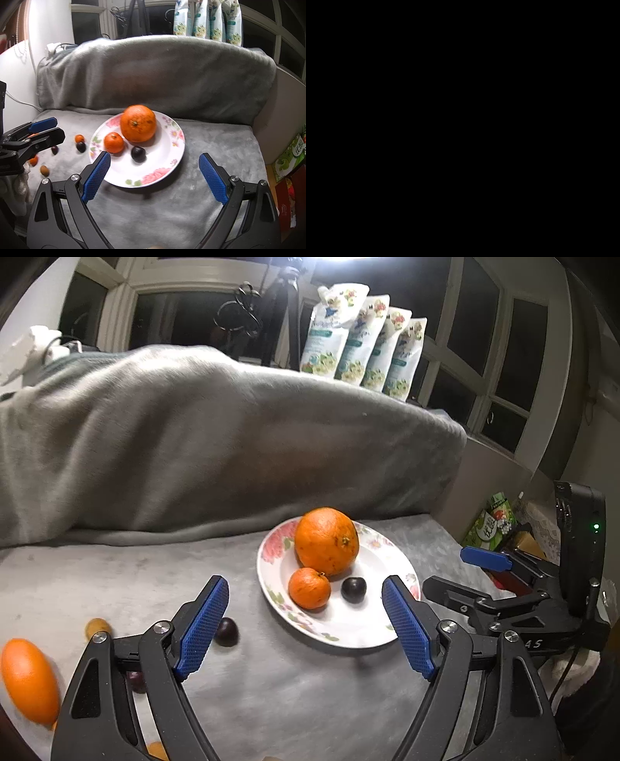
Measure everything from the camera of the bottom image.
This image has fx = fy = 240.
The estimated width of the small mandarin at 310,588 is 4.1 centimetres.
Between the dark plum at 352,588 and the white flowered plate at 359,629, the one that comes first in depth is the white flowered plate.
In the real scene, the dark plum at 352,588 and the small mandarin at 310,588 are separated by 5.4 centimetres, point to point.
